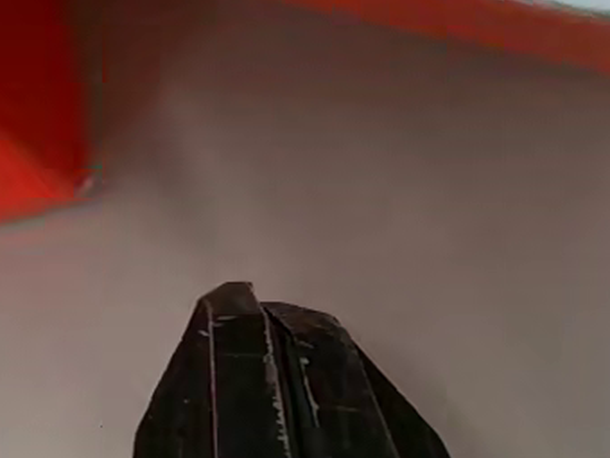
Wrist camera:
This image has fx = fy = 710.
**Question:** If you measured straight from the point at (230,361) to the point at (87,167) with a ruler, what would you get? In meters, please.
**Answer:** 0.06 meters

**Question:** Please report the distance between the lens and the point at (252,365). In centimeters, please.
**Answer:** 7 centimeters

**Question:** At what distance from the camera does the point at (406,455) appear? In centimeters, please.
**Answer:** 7 centimeters

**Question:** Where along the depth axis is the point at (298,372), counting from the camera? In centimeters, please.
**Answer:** 7 centimeters

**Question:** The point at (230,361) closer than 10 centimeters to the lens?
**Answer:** yes

